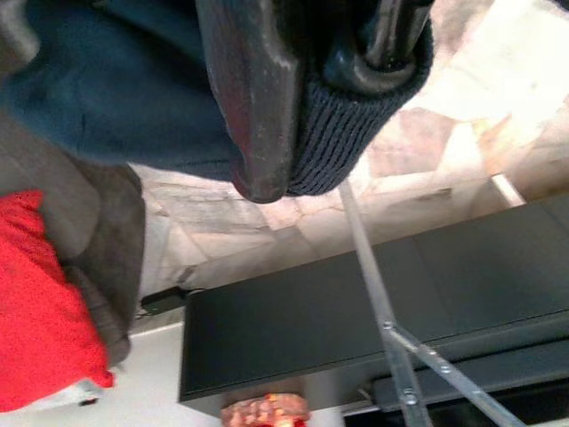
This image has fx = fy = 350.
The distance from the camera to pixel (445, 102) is 97.8 centimeters.
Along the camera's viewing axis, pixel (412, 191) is 123.1 centimeters out.
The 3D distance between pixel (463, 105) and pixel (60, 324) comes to 109.1 centimeters.
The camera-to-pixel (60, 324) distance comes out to 58.2 centimeters.
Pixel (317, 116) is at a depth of 6.6 centimeters.
